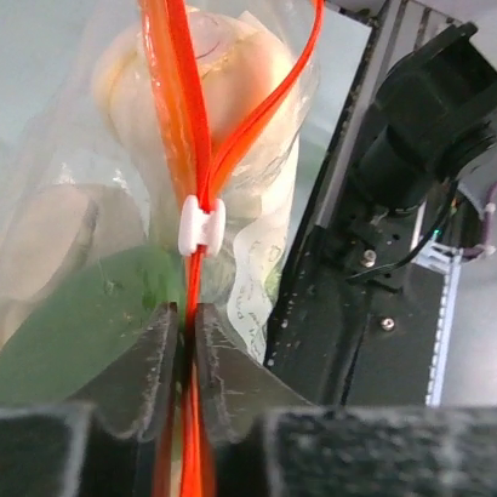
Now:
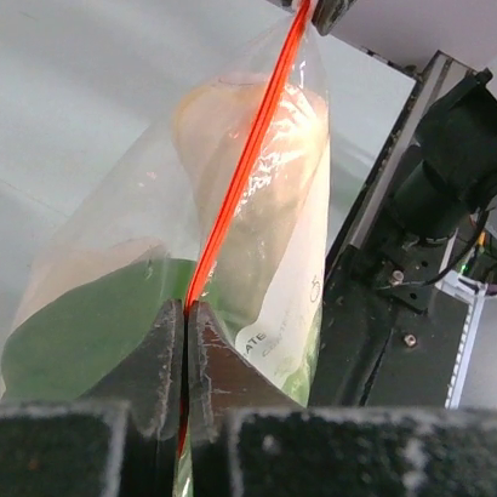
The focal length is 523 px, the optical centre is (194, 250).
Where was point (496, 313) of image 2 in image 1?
[473, 279]
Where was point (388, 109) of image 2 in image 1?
[345, 63]
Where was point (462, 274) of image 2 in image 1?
[435, 241]
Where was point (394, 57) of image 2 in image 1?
[347, 2]
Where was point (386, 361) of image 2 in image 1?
[364, 351]
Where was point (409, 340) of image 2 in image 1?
[386, 324]
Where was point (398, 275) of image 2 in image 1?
[369, 255]
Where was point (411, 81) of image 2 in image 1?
[366, 29]
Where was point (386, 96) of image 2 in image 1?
[342, 49]
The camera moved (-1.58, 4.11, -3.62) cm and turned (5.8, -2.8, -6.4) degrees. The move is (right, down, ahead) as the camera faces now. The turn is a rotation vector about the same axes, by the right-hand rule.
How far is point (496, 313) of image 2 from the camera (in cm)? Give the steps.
Match in image 1: (473, 279)
Lens distortion: small
Without the rotation = (473, 279) rotated by (-5.8, 2.8, 6.4) degrees = (503, 368)
Disparity in y = 368 - 313 = 55 px
Pixels from centre = 368 - 250 = 118 px
Depth = (focal length × move down - pixels from centre × move ahead) / disparity = (523 × 4.11 - 118 × (-3.62)) / 55 = (2149.53 - (-427.16)) / 55 = 2576.69 / 55 = 46.8 cm
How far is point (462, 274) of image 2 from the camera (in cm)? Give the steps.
Match in image 1: (435, 241)
Lens distortion: small
Without the rotation = (435, 241) rotated by (-5.8, 2.8, 6.4) degrees = (465, 324)
Disparity in y = 324 - 274 = 50 px
Pixels from centre = 324 - 250 = 74 px
Depth = (focal length × move down - pixels from centre × move ahead) / disparity = (523 × 4.11 - 74 × (-3.62)) / 50 = (2149.53 - (-267.88)) / 50 = 2417.41 / 50 = 48.3 cm
